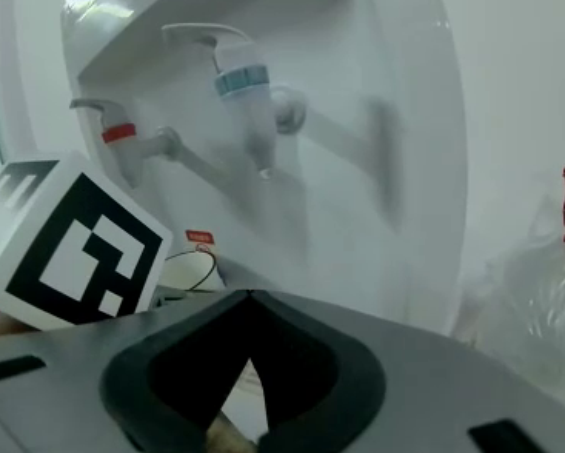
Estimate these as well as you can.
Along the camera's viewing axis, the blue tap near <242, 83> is 79 mm out.
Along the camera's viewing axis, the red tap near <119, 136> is 126 mm out.
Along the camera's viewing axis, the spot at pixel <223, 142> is 149 mm out.
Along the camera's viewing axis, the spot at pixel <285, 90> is 112 mm out.
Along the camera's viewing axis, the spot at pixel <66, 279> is 68 mm out.
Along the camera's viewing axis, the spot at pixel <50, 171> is 64 mm out.
